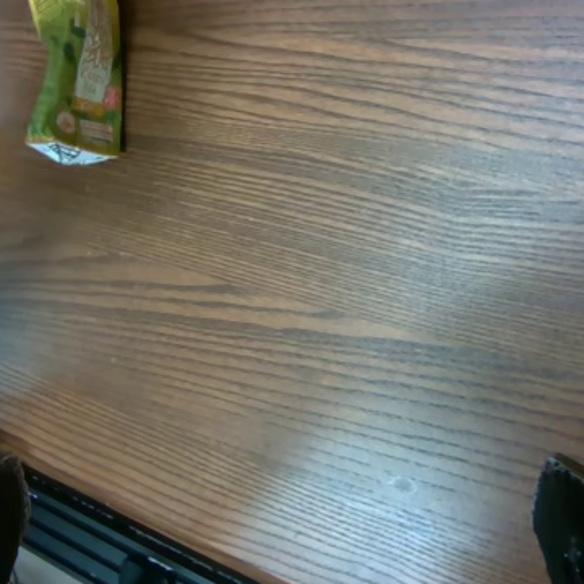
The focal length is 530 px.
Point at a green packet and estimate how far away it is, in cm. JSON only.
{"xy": [78, 112], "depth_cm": 35.5}
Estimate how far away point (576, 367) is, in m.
0.277
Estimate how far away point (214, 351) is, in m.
0.370
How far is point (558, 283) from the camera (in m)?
0.277
